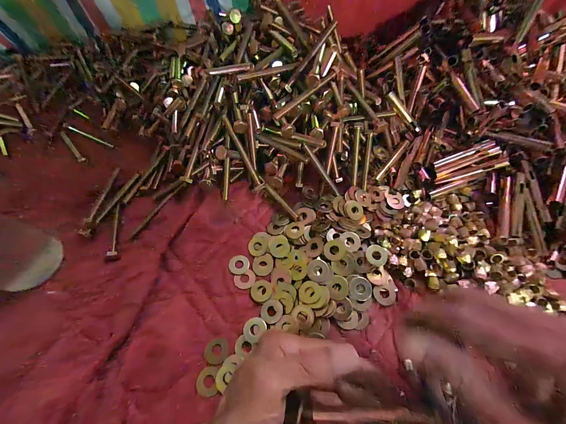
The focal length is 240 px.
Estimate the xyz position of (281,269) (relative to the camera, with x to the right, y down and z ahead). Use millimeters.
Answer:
(-2, 68, 284)

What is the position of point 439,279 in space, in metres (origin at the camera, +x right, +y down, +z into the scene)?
(0.176, 0.076, 0.271)

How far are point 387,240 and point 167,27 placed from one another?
0.512 meters

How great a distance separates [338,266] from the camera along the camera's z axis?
0.897 ft

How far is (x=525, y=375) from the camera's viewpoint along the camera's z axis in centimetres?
12.7

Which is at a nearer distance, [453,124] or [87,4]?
[453,124]

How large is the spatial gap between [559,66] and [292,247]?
403 mm

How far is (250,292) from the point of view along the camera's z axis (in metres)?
0.274

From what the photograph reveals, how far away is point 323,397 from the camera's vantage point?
0.629 ft

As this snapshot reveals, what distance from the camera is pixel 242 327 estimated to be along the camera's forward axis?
10.13 inches

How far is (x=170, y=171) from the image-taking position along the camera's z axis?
36.7cm

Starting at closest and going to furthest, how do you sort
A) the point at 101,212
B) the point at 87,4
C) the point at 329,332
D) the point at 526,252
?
the point at 329,332
the point at 526,252
the point at 101,212
the point at 87,4

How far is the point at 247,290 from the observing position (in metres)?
0.276

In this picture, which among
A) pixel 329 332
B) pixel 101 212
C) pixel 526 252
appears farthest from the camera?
pixel 101 212

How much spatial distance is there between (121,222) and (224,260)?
0.157 metres

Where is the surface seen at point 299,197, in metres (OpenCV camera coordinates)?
(0.023, -0.020, 0.333)

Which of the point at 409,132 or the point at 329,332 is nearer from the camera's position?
the point at 329,332

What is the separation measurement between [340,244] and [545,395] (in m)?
0.179

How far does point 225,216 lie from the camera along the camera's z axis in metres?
0.326

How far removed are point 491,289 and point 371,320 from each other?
12.5 centimetres

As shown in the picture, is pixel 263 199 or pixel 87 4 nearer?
pixel 263 199

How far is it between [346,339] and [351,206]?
15.5cm

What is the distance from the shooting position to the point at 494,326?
141 millimetres
